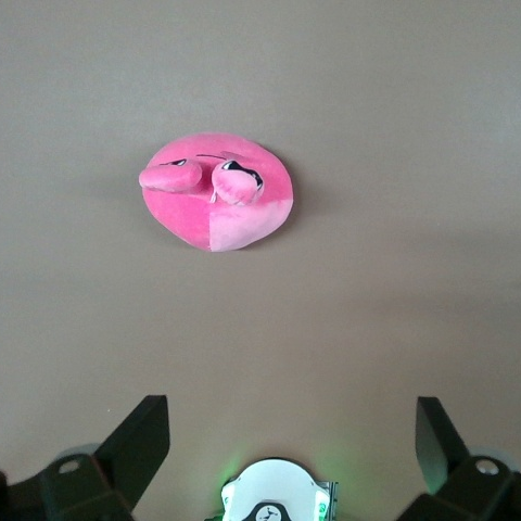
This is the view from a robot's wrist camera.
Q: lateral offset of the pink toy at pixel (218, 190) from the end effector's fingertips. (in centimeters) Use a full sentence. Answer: The left/right gap between the gripper fingers and the pink toy at pixel (218, 190) measures 9.4 cm to the left.
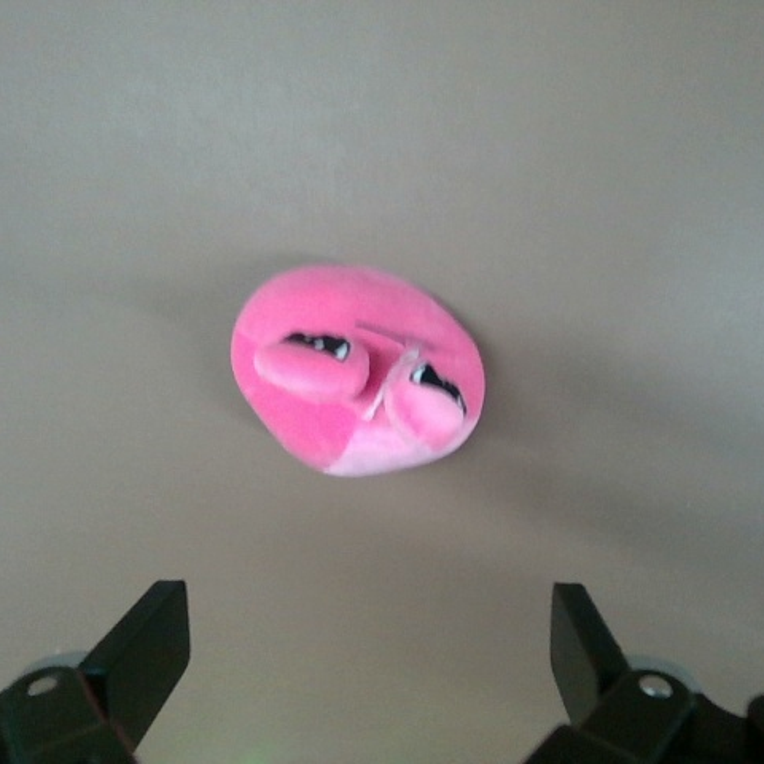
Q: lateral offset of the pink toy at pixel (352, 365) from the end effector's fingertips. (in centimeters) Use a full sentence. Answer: The left/right gap between the gripper fingers and the pink toy at pixel (352, 365) measures 2.0 cm to the left.
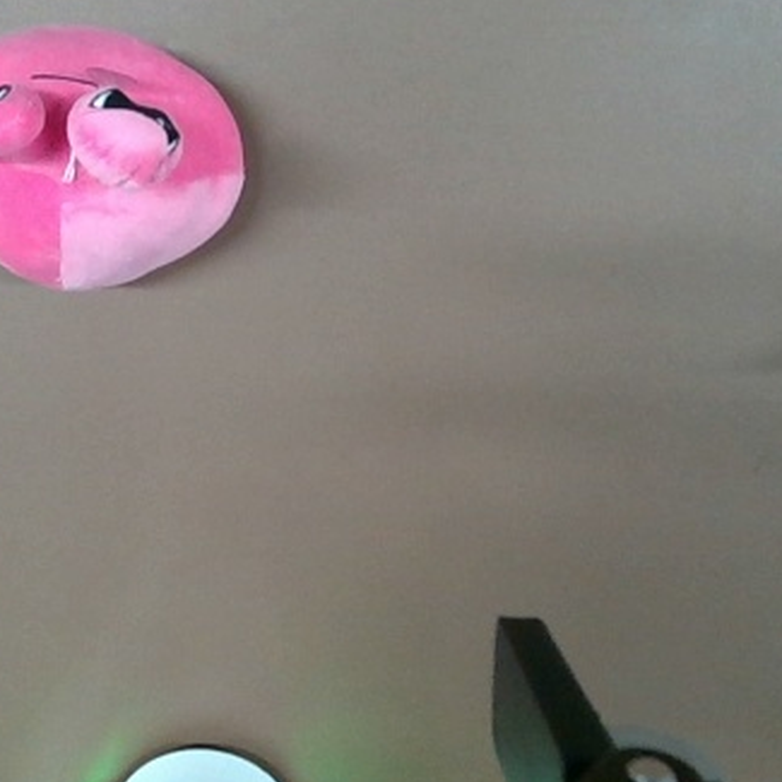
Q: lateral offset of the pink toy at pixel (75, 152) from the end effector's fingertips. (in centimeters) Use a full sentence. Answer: The left/right gap between the gripper fingers and the pink toy at pixel (75, 152) measures 8.6 cm to the left.
